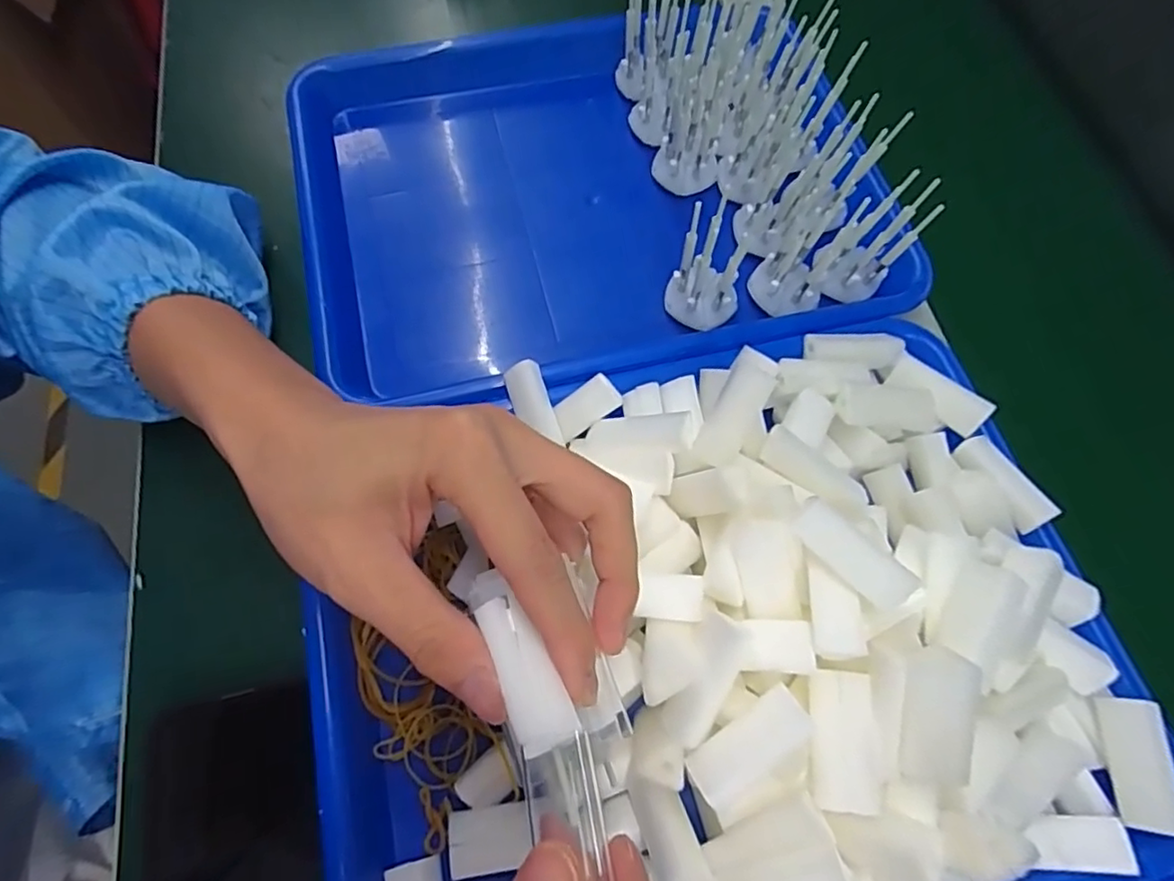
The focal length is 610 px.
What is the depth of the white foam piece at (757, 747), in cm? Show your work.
Edge pixels: (704, 800), (809, 716)
Real span ≈ 4.8 cm
Span in the image = √((809 − 704)² + (800 − 716)²) = 134 px
Distance = focal length × real span ÷ span in the image = 610 × 4.8 ÷ 134 = 21.9 cm
